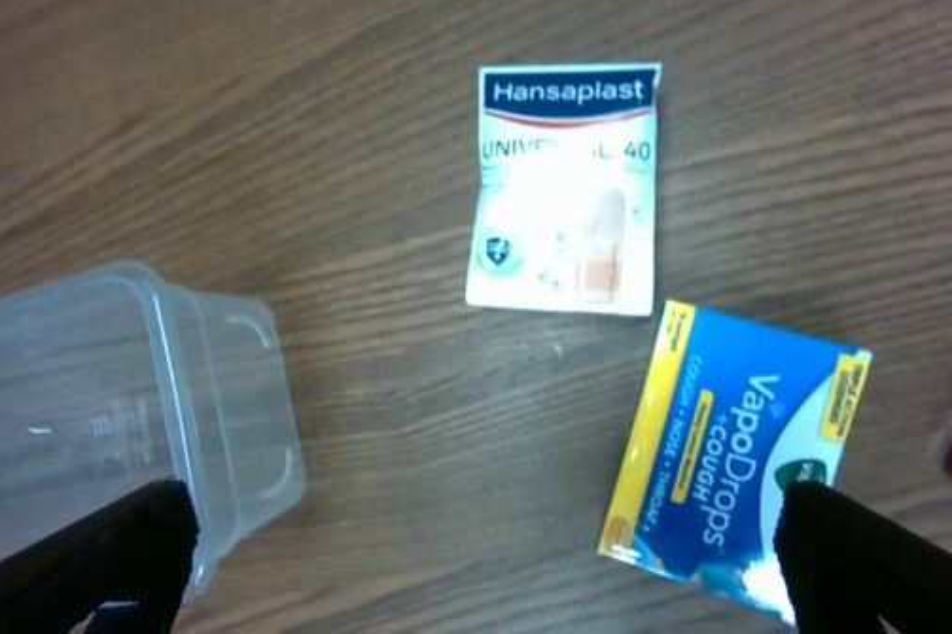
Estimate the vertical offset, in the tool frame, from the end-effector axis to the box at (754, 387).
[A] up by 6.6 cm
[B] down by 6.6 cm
[B]

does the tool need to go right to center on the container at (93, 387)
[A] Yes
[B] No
[B]

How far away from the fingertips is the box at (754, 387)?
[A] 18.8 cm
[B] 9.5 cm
[A]

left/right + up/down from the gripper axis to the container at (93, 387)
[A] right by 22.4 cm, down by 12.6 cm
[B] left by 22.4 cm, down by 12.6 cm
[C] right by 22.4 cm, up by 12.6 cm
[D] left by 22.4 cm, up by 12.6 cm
[B]

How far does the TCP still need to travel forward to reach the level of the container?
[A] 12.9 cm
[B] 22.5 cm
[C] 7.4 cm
[B]

